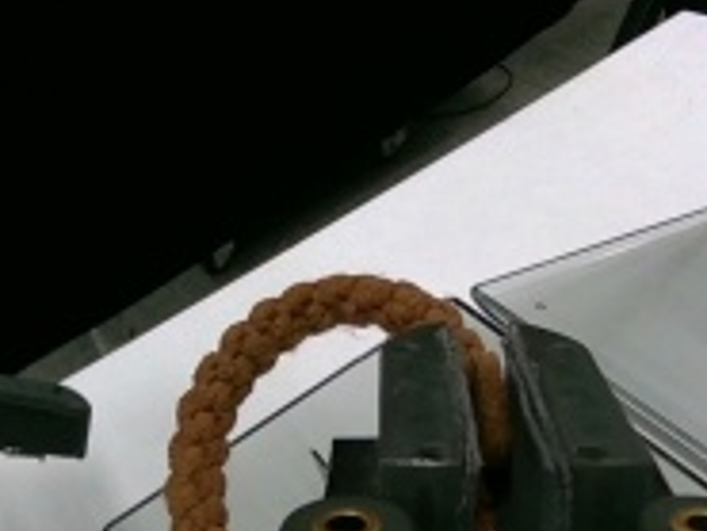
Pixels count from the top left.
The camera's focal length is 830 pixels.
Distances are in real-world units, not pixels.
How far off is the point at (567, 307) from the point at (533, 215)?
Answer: Approximately 9.6 cm.
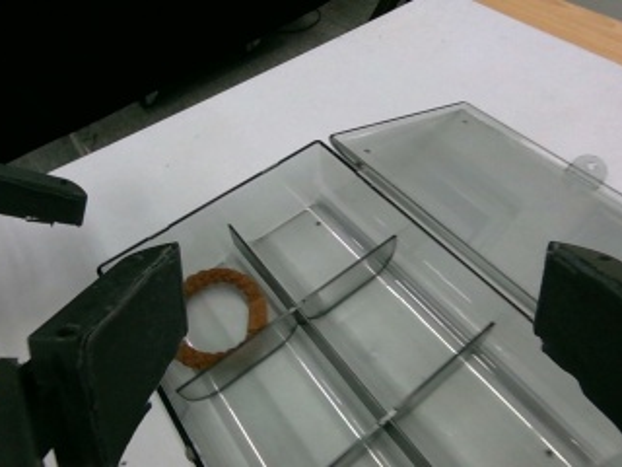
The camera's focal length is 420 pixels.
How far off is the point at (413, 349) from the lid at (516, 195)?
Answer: Approximately 11.0 cm.
